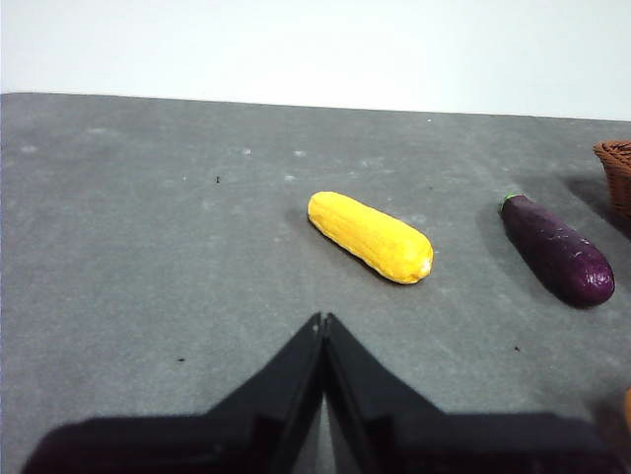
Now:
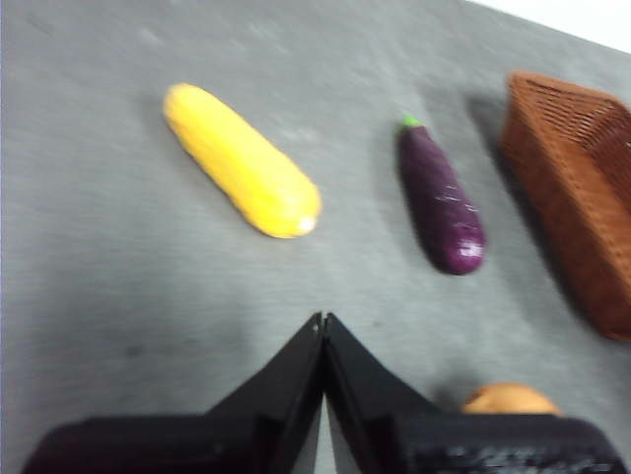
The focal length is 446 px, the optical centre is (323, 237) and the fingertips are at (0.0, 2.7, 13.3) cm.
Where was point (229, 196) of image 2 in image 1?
[361, 258]
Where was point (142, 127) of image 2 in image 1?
[291, 226]
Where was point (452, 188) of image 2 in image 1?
[562, 229]
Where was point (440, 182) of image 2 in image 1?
[549, 227]
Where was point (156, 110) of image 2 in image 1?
[299, 216]
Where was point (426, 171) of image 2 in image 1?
[534, 223]
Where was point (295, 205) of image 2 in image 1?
[413, 247]
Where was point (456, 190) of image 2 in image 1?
[568, 230]
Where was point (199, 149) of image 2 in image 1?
[334, 230]
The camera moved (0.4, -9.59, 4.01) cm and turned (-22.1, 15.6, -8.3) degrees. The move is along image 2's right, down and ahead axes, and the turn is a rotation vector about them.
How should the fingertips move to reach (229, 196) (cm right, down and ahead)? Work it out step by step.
In image 1: (361, 258)
Lens distortion: small
Without the rotation = (361, 258) rotated by (22.1, -15.6, 8.3) degrees = (246, 75)
Disparity in y = 75 - 196 = -121 px
Pixels from centre = 75 - 237 = -162 px
Depth = (focal length * move down - pixels from centre * move ahead) / disparity = (446 * (-9.59) - (-162) * 4.01) / (-121) = (-4277.14 - (-649.62)) / (-121) = -3627.52 / (-121) = 30.0 cm
Right of the camera = (x - centre x) * depth / focal length = (229 - 323) * 30.0 / 446 = -6.3 cm
Down from the camera = (y - centre y) * depth / focal length = (196 - 237) * 30.0 / 446 = -2.8 cm
Offset = (right, down, depth) - fingertips = (-6.3, -2.8, 30.0) - (0.0, 2.7, 13.3) = (-6.3, -5.5, 16.7) cm
Would closing now pinch that exact spot? no
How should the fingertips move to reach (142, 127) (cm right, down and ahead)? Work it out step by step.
In image 1: (291, 226)
Lens distortion: small
Without the rotation = (291, 226) rotated by (22.1, -15.6, 8.3) degrees = (169, 20)
Disparity in y = 20 - 127 = -107 px
Pixels from centre = 20 - 237 = -217 px
Depth = (focal length * move down - pixels from centre * move ahead) / disparity = (446 * (-9.59) - (-217) * 4.01) / (-107) = (-4277.14 - (-870.17)) / (-107) = -3406.97 / (-107) = 31.8 cm
Right of the camera: about -12.8 cm
Down from the camera: about -7.8 cm
Offset = (right, down, depth) - fingertips = (-12.8, -7.8, 31.8) - (0.0, 2.7, 13.3) = (-12.8, -10.5, 18.5) cm
Would closing now pinch that exact spot? no
